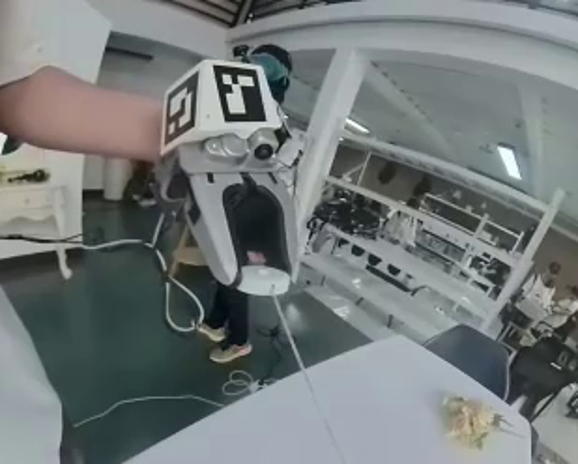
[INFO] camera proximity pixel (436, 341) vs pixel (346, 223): Pixel (436, 341).
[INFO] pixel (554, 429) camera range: 1.80 meters.
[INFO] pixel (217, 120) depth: 0.24 meters.
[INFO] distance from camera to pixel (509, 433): 0.54 meters.
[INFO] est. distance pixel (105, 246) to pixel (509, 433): 3.70 meters.
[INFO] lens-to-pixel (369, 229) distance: 2.77 meters.
